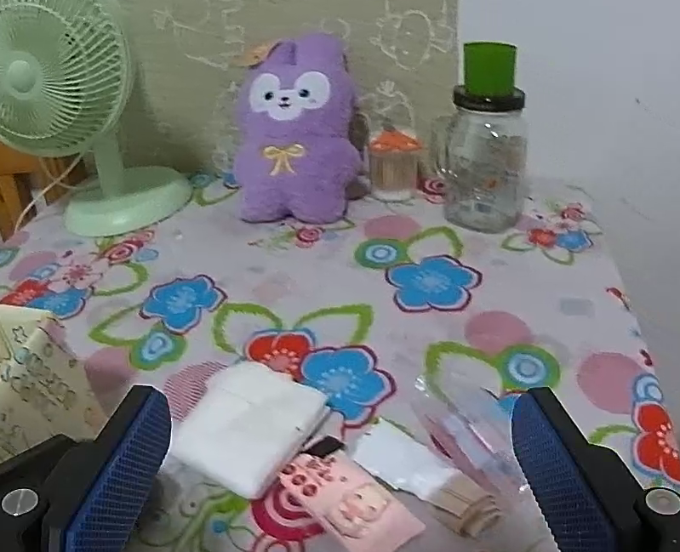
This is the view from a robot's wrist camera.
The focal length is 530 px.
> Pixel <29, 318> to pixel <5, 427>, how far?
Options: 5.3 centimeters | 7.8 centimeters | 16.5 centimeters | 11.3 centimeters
7.8 centimeters
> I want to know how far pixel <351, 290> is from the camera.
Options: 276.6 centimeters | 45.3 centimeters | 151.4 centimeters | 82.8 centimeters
45.3 centimeters
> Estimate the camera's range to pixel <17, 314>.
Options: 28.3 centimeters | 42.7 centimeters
28.3 centimeters
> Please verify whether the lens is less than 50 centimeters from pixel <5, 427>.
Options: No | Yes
Yes
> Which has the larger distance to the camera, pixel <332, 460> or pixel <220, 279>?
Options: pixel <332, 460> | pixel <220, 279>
pixel <220, 279>
